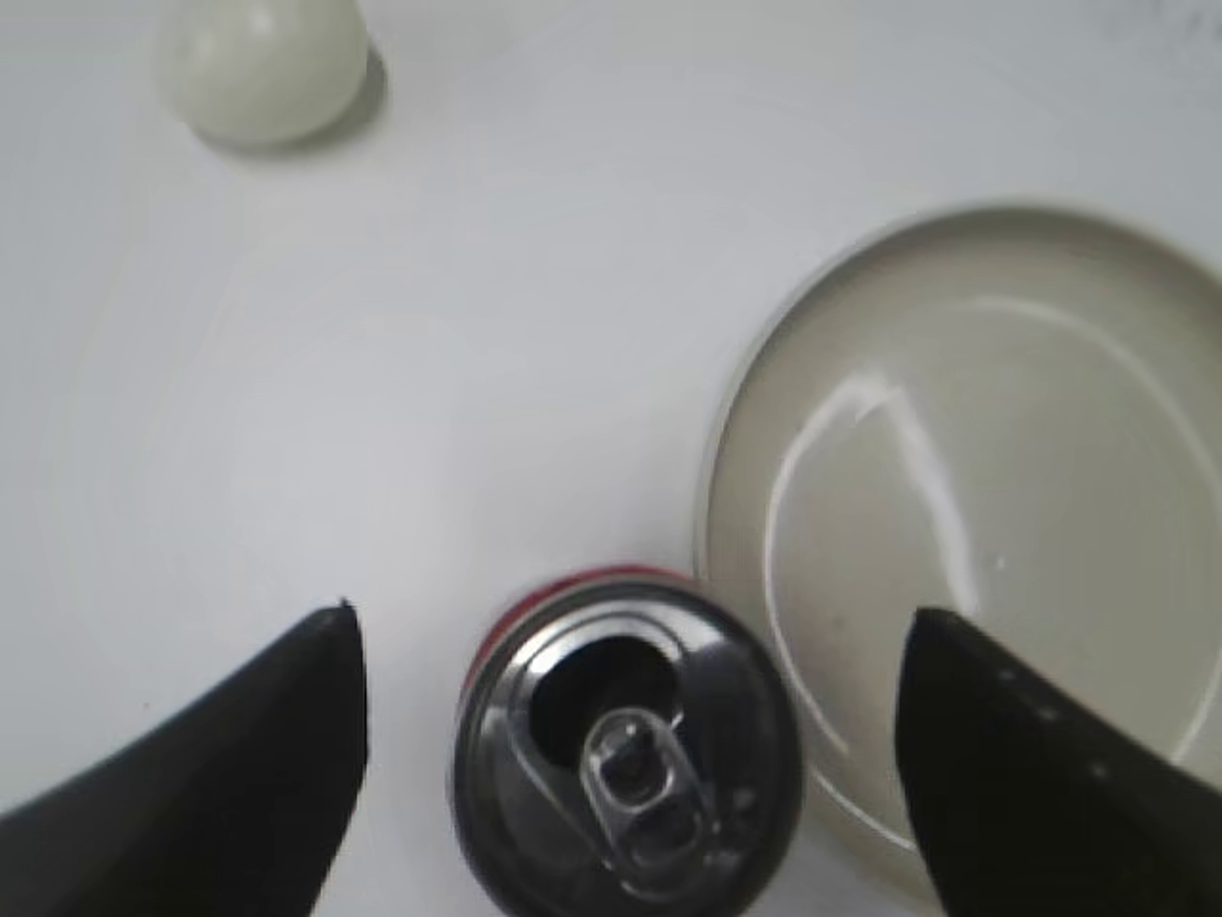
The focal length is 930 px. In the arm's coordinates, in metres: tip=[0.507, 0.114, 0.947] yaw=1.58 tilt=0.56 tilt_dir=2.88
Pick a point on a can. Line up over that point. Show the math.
Can: at (625, 772)
Where the gripper would land: (583, 661)
Error right in the picture ≈ 0.006 m
Error up in the picture ≈ -0.018 m
Picture right, in the arm's axes = (cos(yaw), sin(yaw)) = (cos(1.58), sin(1.58)) = (-0.009, 1.000)
Picture up, in the arm's axes = (-sin(yaw), cos(yaw)) = (-1.000, -0.009)
Move = error right × picture right + error up × picture up = 0.006 × (-0.009, 1.000) + (-0.018) × (-1.000, -0.009) = (0.018, 0.006) m
Target = tip + move = (0.507, 0.114) + (0.018, 0.006) = (0.525, 0.120) m
Length of the move = √(0.018² + 0.006²) = 0.019 m
Lined up already (within 0.02 m)? 0.019 < 0.02, so yes
